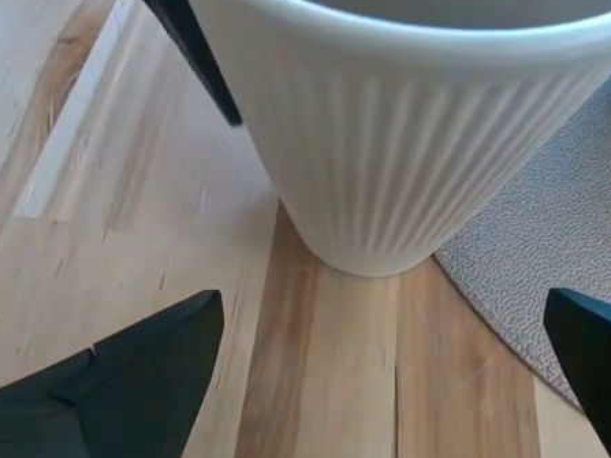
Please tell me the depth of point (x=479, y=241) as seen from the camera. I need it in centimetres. 14.3 centimetres.
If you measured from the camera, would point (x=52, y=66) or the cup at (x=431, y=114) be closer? The cup at (x=431, y=114).
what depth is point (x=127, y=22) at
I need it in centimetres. 18.8 centimetres.
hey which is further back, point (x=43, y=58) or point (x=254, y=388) Point (x=43, y=58).
